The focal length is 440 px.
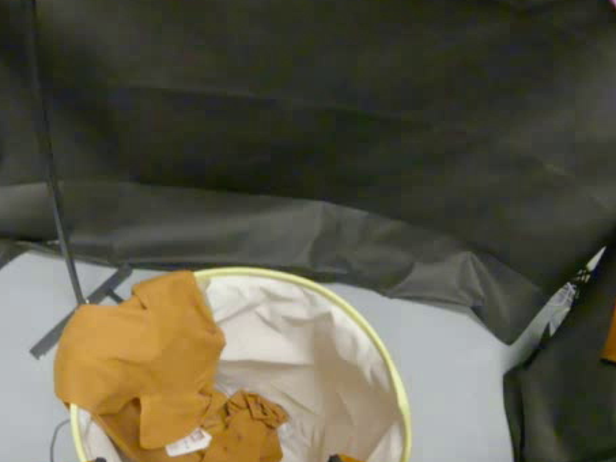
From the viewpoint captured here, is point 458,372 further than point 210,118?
Yes

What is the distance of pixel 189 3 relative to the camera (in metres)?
0.532

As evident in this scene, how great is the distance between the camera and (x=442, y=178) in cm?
83.3

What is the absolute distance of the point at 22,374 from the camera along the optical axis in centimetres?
73.2

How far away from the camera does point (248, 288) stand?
1.563 ft

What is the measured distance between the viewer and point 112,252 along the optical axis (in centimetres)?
97.8

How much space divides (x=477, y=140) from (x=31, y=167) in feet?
2.930

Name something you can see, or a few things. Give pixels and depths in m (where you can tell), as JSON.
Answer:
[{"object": "thin black pole", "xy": [33, 56], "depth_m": 0.391}, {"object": "laundry hamper", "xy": [356, 381]}, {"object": "brown garment", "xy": [161, 381], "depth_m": 0.456}]

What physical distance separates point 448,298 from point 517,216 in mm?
314

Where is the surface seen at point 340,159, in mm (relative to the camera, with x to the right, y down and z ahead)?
(64, -152, 804)

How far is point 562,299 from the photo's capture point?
1.106 metres

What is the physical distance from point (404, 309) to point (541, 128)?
0.619m

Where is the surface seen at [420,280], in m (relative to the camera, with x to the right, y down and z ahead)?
(0.282, 0.131, 1.045)

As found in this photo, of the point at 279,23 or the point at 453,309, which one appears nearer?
the point at 279,23

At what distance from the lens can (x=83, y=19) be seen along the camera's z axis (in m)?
0.519

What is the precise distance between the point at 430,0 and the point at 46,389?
3.512 ft

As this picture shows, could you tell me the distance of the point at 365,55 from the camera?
0.627m
